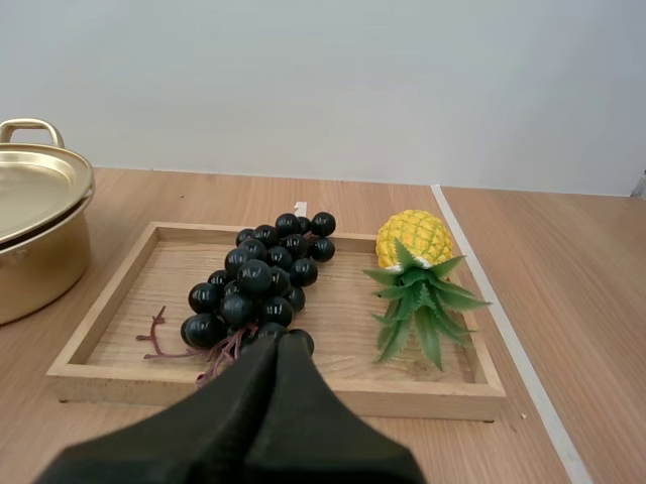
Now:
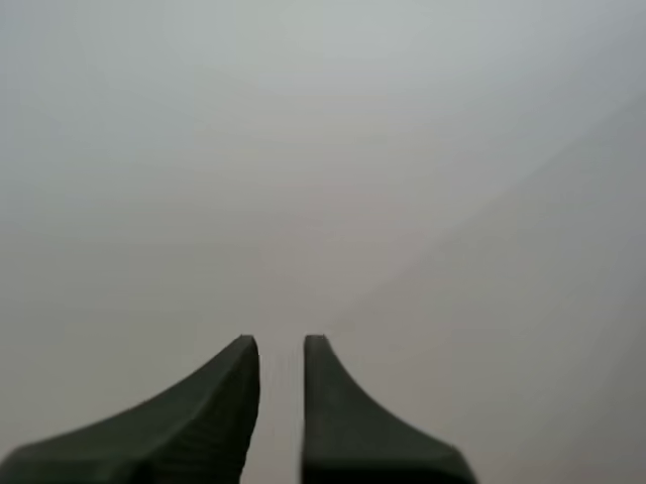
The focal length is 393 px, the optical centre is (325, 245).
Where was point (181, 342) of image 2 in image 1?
out of view
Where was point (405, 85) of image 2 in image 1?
out of view
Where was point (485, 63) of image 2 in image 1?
out of view
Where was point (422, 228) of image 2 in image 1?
out of view
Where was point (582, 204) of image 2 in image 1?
out of view
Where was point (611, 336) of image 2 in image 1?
out of view
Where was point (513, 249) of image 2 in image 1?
out of view
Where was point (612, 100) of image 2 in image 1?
out of view
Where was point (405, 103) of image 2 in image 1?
out of view
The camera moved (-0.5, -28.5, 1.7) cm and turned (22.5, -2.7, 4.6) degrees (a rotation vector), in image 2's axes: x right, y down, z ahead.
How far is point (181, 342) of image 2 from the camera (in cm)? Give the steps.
In image 1: out of view, so can't triangulate
Estimated depth ≈ 38.8 cm
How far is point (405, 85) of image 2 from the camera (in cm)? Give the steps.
In image 1: out of view, so can't triangulate
Estimated depth ≈ 32.7 cm
